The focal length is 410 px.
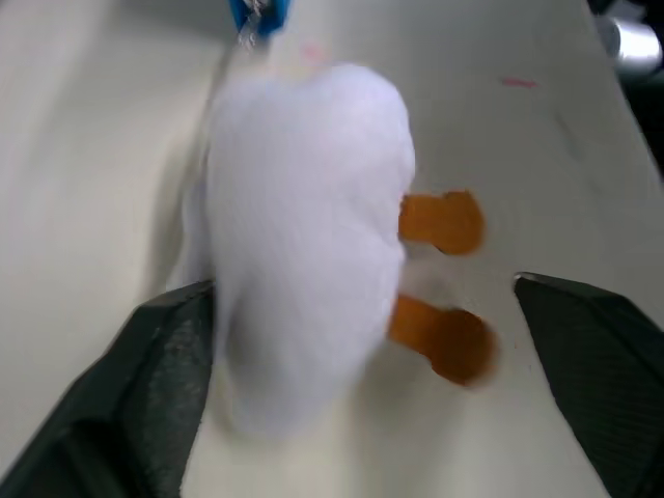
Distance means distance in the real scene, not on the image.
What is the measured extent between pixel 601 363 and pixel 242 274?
67mm

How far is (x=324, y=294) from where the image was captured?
0.081 metres

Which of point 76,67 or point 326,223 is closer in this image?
point 326,223

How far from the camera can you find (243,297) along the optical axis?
3.29 inches

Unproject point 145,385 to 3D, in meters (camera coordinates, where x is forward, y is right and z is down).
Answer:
(0.059, -0.027, 0.020)

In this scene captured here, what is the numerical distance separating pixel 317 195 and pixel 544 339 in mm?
58

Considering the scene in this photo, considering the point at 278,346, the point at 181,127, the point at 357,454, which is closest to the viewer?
the point at 278,346

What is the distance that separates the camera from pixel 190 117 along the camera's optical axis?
15.4 centimetres

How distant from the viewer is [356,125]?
3.50 inches

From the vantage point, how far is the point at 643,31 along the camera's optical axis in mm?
355

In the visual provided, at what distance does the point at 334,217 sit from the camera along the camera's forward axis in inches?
3.32

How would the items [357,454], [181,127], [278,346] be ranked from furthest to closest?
[181,127] → [357,454] → [278,346]

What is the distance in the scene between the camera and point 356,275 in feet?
0.273

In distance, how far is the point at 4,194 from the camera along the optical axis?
5.26 inches

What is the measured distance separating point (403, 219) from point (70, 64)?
14.8 centimetres

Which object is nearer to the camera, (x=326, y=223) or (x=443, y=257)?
(x=326, y=223)

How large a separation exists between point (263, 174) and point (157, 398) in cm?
4.5

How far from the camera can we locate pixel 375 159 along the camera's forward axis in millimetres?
91

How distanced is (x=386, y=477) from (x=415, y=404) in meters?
0.020

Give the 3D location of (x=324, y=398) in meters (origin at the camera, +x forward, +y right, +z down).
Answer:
(0.089, -0.002, 0.033)

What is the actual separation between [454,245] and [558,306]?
0.039 m

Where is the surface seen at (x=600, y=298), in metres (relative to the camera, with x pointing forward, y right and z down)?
(0.074, 0.049, 0.009)

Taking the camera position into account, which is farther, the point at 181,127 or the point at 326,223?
the point at 181,127
